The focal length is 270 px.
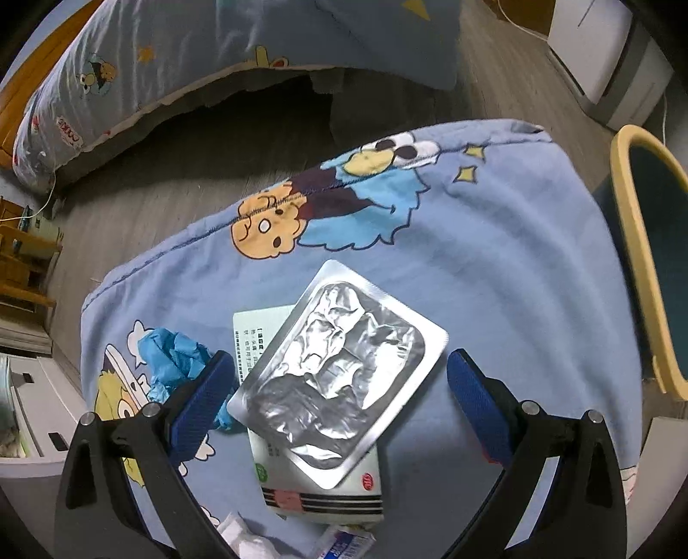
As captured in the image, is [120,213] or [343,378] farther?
[120,213]

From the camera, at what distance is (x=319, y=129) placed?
1.537ft

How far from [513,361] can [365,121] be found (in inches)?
17.10

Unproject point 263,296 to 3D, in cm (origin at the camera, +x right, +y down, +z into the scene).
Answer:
(-4.7, 0.9, 15.7)

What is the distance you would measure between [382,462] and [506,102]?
2.251ft

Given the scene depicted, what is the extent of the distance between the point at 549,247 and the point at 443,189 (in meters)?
0.073

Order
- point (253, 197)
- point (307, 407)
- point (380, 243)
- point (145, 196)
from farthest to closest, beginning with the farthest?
point (145, 196)
point (253, 197)
point (380, 243)
point (307, 407)

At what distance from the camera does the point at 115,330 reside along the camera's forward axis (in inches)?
7.07

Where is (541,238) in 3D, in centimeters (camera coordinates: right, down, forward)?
(11.7, -2.5, 11.9)

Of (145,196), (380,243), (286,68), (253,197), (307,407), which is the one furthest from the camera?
(145,196)

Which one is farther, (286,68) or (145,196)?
(145,196)

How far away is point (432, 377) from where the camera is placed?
4.99 inches

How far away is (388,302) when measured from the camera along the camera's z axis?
0.387ft

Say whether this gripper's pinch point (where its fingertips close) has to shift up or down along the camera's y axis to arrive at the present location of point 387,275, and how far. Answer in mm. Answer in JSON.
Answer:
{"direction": "up", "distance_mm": 40}

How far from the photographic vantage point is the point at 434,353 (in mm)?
110

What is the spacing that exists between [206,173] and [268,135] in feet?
0.535

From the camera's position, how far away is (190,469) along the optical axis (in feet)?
0.463

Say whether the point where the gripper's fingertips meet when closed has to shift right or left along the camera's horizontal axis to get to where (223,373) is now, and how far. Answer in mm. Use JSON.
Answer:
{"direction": "left", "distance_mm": 50}

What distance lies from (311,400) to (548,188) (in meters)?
0.186

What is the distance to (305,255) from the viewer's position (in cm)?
15.6

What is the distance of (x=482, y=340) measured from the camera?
0.123 meters

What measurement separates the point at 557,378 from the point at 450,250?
10.0 cm

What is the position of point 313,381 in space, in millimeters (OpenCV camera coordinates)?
(-12, 44, 110)

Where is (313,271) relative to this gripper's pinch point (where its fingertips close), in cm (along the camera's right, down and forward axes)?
(-1.7, -4.2, 2.4)

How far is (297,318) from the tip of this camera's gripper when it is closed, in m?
0.030

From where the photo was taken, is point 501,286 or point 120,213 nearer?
point 501,286

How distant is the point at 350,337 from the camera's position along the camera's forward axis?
11.3cm
